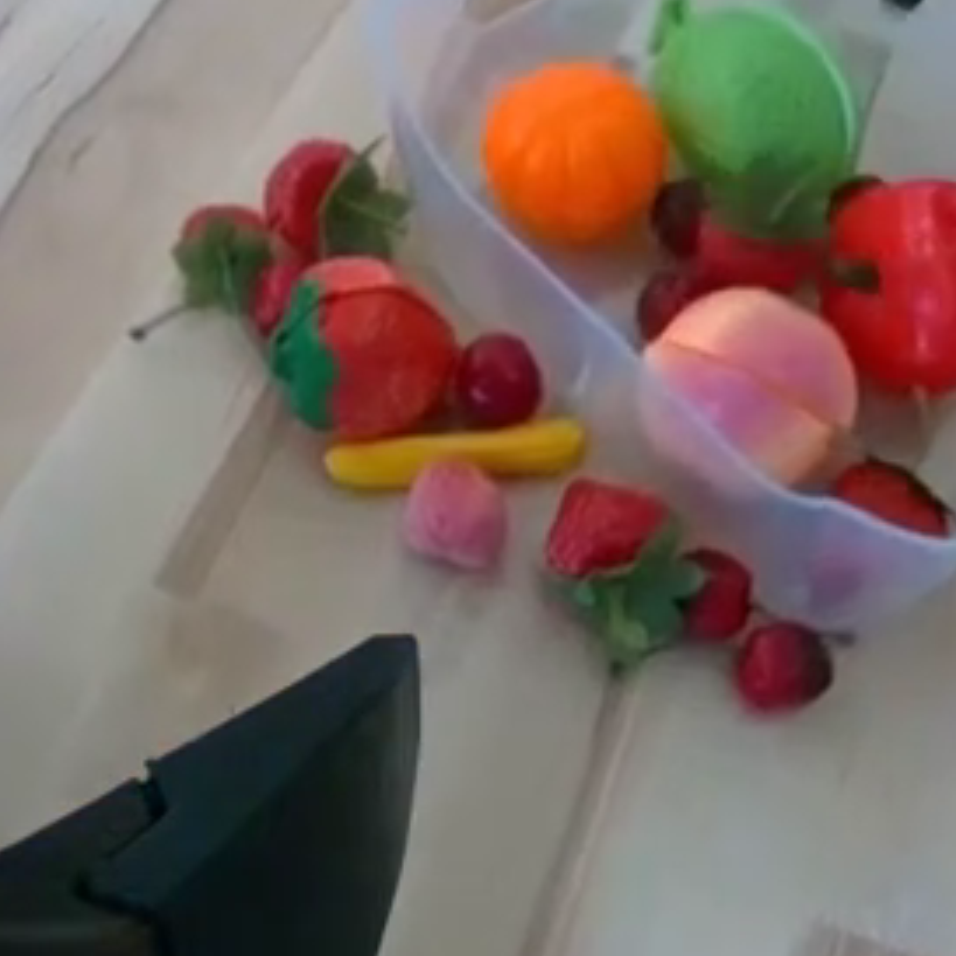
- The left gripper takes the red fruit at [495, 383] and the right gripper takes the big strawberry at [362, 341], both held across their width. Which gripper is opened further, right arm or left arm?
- Right arm.
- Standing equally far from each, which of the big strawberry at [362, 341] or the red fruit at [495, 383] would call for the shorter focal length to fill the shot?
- The big strawberry.
